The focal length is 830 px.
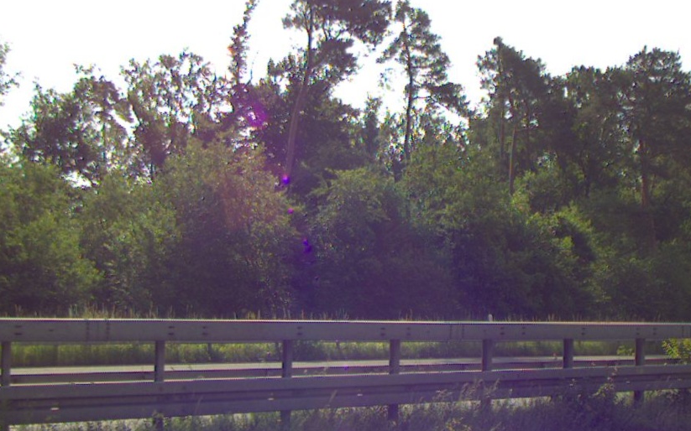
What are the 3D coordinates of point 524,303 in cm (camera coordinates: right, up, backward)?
(947, -450, -4400)

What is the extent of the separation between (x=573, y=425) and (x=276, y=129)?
141ft

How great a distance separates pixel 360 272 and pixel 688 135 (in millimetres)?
25828

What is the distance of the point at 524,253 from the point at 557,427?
35102 millimetres

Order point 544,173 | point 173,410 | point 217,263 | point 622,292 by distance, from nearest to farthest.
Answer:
point 173,410, point 217,263, point 622,292, point 544,173

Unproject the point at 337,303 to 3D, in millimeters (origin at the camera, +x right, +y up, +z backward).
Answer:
(-360, -3734, -36184)

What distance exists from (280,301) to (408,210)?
43.4 feet

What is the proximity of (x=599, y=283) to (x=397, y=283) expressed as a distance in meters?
18.0

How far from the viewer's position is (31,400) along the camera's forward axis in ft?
21.4

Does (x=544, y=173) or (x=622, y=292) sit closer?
(x=622, y=292)

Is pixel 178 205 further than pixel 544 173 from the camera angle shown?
No

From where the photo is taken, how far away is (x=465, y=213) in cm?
4173

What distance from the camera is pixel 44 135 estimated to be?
64582mm

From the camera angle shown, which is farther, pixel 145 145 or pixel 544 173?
pixel 544 173

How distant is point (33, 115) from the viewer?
65.6m

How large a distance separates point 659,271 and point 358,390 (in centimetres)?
4695

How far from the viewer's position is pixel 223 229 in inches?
1366

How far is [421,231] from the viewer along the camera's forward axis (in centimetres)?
4107

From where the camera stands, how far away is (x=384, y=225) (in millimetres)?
38889

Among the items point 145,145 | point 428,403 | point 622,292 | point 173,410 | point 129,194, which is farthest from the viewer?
point 145,145

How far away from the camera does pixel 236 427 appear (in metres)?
7.42

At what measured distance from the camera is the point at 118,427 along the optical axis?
719 centimetres

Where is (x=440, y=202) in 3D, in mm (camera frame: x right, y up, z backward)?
(5060, 616, -44798)
